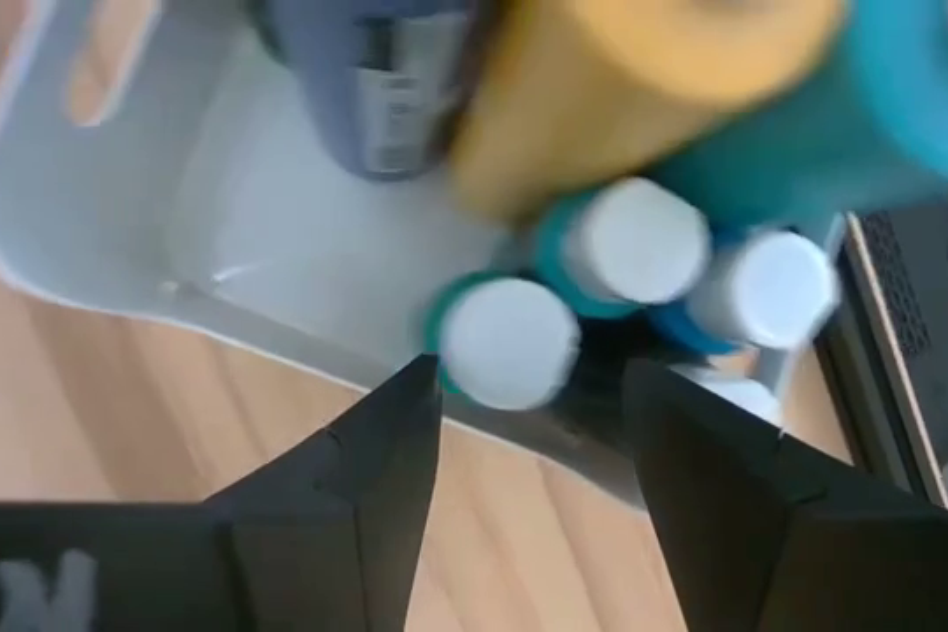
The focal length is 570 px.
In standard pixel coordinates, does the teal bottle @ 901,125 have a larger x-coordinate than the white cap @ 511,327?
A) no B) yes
B) yes
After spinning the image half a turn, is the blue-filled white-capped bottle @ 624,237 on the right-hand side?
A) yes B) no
B) no
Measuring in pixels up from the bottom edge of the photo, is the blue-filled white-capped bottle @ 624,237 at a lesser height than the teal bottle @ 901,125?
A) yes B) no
A) yes
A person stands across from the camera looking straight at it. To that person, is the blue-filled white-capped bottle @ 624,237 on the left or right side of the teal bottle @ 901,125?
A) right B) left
A) right
